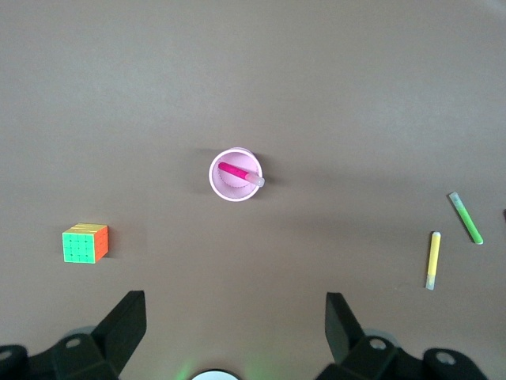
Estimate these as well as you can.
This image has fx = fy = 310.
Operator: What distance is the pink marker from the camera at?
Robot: Approximately 56.9 centimetres.
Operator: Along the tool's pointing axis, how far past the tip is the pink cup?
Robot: Approximately 44.2 centimetres.
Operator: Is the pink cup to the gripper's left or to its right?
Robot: Left.
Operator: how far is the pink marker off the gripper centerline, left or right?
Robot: Left 3.5 centimetres.
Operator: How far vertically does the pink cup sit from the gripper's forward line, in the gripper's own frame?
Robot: Up 3.1 centimetres.
